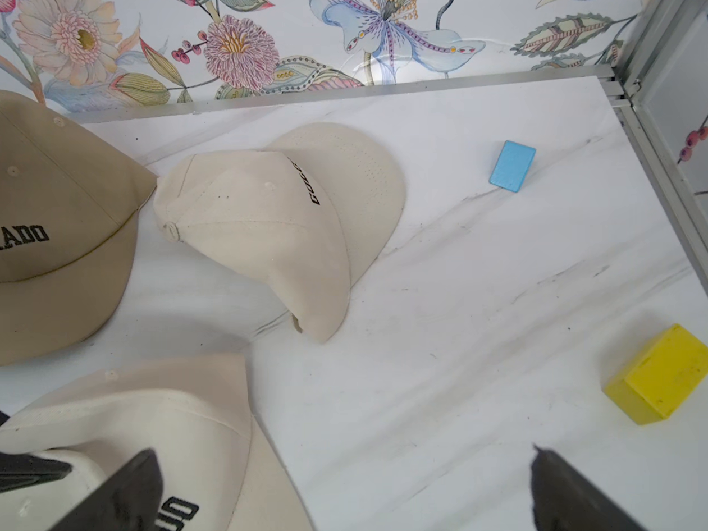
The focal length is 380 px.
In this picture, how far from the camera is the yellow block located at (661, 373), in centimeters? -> The yellow block located at (661, 373) sits about 25.3 centimeters away.
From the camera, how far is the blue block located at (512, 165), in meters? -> That's 0.359 meters.
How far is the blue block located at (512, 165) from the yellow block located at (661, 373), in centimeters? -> roughly 19.4 centimeters
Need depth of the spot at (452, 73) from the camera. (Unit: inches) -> 18.8 inches from the camera.
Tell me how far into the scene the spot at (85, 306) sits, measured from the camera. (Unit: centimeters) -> 32.6 centimeters.
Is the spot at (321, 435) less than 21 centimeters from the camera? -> no
